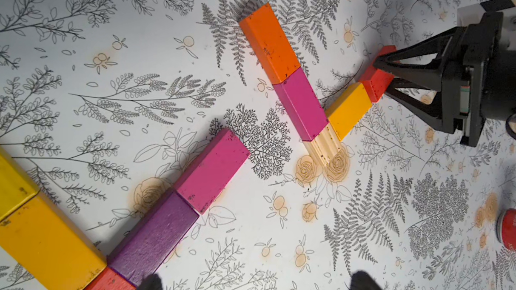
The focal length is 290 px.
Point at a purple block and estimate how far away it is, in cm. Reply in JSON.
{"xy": [139, 254], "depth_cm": 19.6}
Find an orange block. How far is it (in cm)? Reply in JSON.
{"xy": [261, 27], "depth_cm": 24.5}
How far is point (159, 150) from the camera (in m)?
0.217
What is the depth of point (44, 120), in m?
0.182
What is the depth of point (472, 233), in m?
0.449
